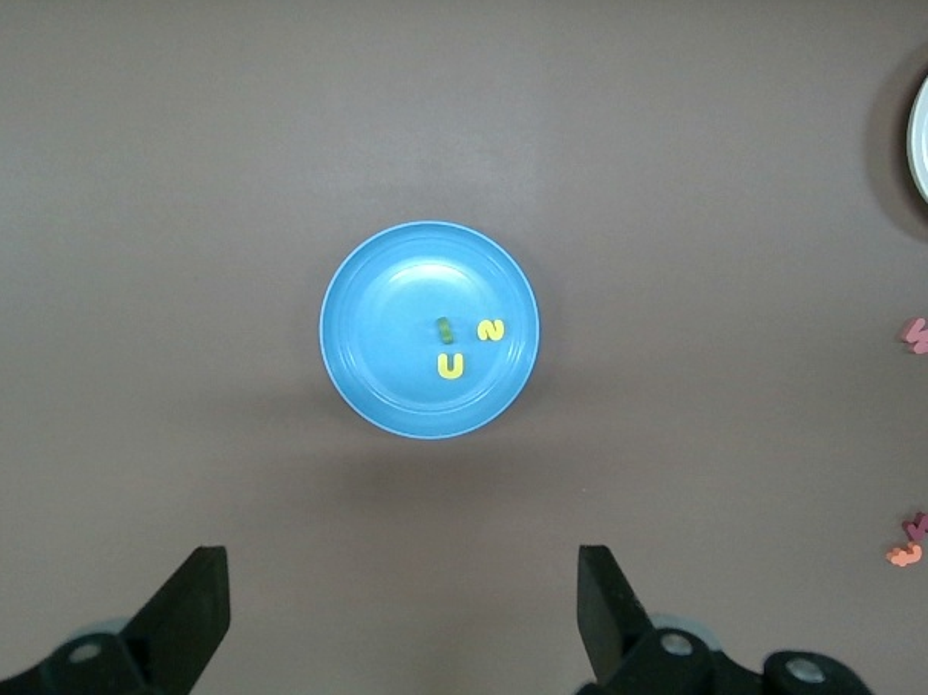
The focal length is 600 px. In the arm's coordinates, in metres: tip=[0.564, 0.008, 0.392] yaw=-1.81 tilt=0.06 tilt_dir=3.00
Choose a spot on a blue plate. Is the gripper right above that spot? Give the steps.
Blue plate: pixel (429, 323)
Going straight down, the gripper lands at: (429, 340)
Offset right in the image ≈ 0.000 m
Offset up in the image ≈ 0.016 m
Image right, in the arm's axes = (cos(yaw), sin(yaw)) = (cos(-1.81), sin(-1.81)) = (-0.237, -0.972)
Image up, in the arm's axes = (-sin(yaw), cos(yaw)) = (0.972, -0.237)
Move = offset right × image right + offset up × image up = 0.000 × (-0.237, -0.972) + 0.016 × (0.972, -0.237) = (0.016, -0.004) m
Goal = tip + move = (0.564, 0.008) + (0.016, -0.004) = (0.580, 0.004) m
Length of the move = √(0.016² + (-0.004)²) = 0.016 m
Lined up (within 0.02 m)? 0.016 < 0.02, so yes
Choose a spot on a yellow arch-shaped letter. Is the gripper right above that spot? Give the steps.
Yellow arch-shaped letter: pixel (457, 372)
Going straight down, the gripper lands at: (429, 340)
Offset right in the image ≈ 0.025 m
Offset up in the image ≈ -0.030 m
Image right, in the arm's axes = (cos(yaw), sin(yaw)) = (cos(-1.81), sin(-1.81)) = (-0.237, -0.972)
Image up, in the arm's axes = (-sin(yaw), cos(yaw)) = (0.972, -0.237)
Move = offset right × image right + offset up × image up = 0.025 × (-0.237, -0.972) + (-0.030) × (0.972, -0.237) = (-0.035, -0.017) m
Goal = tip + move = (0.564, 0.008) + (-0.035, -0.017) = (0.529, -0.009) m
Length of the move = √((-0.035)² + (-0.017)²) = 0.039 m
Lined up (within 0.02 m)? 0.039 ≥ 0.02, so no
